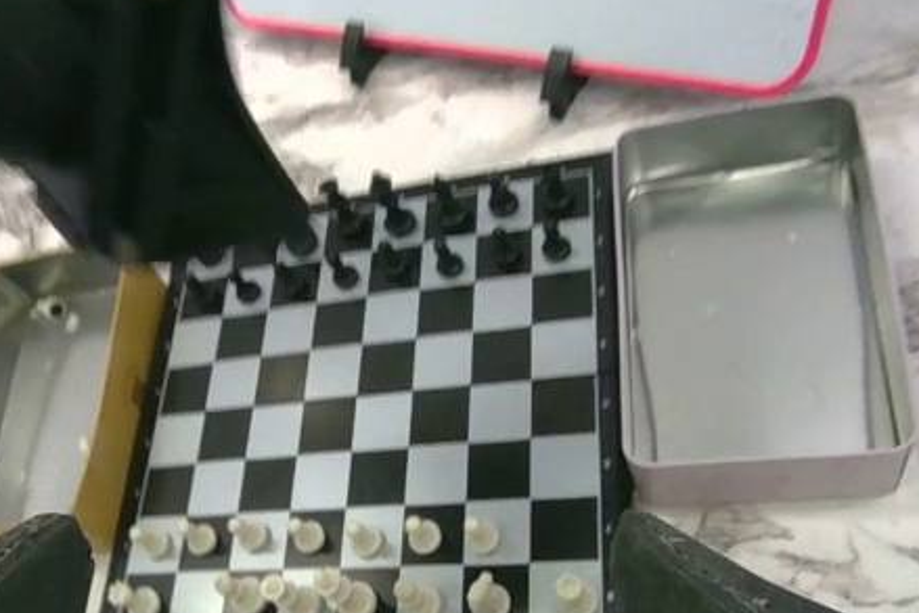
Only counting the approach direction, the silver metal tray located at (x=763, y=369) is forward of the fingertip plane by 8 inches.
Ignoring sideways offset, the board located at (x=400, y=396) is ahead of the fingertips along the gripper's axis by 9 inches.
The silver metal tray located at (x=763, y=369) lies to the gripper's right.
